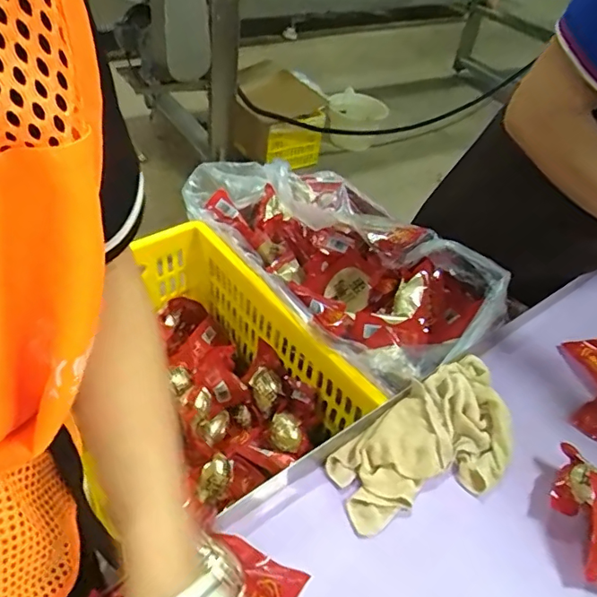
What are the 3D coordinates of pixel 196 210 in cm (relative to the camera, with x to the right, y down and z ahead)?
(-16.3, -14.1, 82.5)

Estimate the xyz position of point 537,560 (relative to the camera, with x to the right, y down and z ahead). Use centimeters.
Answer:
(22.5, 24.7, 48.5)

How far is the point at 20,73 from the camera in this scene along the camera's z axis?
0.167m

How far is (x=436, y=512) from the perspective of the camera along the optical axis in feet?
1.670

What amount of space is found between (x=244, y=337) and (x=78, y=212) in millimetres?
642

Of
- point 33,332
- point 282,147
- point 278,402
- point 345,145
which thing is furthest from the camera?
point 345,145

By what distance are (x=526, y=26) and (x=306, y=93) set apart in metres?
0.957

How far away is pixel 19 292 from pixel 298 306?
19.49 inches

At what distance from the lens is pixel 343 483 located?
51.7 centimetres

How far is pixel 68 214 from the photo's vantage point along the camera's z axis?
0.194 metres

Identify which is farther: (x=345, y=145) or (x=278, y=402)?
(x=345, y=145)

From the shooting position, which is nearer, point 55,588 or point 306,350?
point 55,588

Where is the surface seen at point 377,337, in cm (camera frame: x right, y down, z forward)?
(10.4, 5.1, 67.8)

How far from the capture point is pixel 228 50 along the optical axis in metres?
1.723

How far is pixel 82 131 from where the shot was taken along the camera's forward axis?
0.184m

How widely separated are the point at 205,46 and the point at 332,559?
1.696 metres

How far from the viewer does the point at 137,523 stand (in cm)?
29.1

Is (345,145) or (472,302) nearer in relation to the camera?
(472,302)

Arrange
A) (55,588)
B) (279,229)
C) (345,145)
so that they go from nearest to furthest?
(55,588)
(279,229)
(345,145)

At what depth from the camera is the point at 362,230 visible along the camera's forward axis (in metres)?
0.767

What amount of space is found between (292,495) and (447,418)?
0.610 ft

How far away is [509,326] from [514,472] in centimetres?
20.0

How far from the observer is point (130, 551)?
0.940 feet
